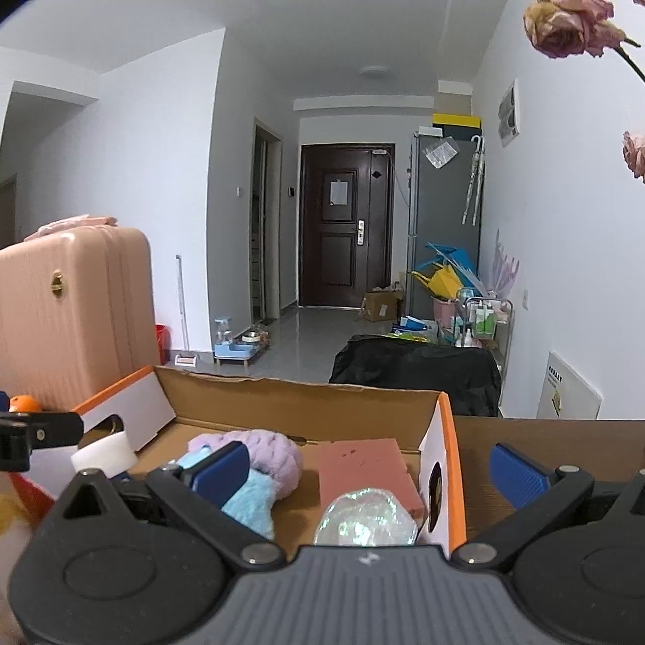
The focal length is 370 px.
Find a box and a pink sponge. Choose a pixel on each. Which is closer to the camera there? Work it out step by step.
Box: pixel (161, 406), depth ≈ 37.3 cm
Pink sponge: pixel (349, 467), depth ≈ 28.4 cm
Compare the depths: 28.4 < 37.3
Closer to the camera: pink sponge
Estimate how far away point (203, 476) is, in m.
0.093
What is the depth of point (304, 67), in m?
2.753
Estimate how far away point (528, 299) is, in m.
1.562
